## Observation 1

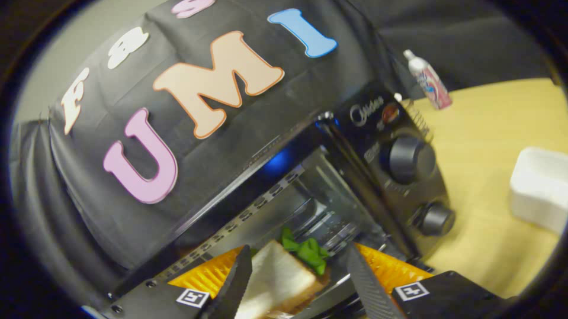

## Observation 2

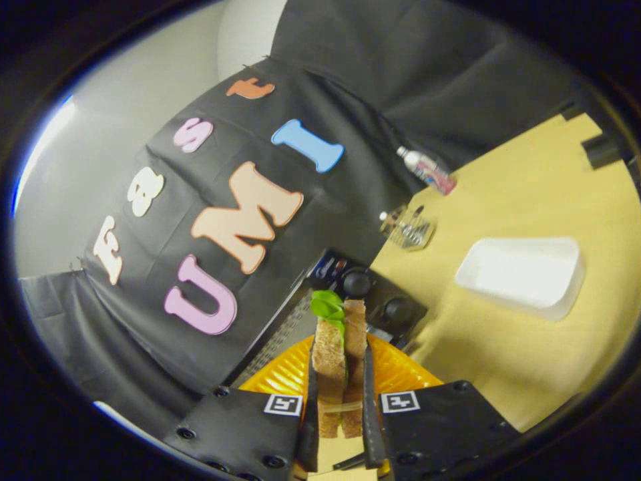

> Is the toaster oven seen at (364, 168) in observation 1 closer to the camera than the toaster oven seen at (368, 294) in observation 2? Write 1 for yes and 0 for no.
1
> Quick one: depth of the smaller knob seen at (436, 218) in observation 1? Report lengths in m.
0.106
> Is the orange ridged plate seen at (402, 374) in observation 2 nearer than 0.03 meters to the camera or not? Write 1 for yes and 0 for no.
0
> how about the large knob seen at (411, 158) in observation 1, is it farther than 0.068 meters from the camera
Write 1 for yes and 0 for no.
1
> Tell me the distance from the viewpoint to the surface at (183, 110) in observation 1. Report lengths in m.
0.573
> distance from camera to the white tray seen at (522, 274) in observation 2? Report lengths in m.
0.138
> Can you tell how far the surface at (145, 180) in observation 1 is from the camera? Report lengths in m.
0.557
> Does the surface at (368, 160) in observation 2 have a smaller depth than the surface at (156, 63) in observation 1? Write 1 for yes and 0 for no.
0
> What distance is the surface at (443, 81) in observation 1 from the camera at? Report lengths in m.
0.574
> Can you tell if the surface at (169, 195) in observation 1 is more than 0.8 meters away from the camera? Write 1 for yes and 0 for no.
0
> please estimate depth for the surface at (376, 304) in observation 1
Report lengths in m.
0.054
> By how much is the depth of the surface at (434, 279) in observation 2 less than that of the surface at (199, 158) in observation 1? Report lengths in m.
0.261
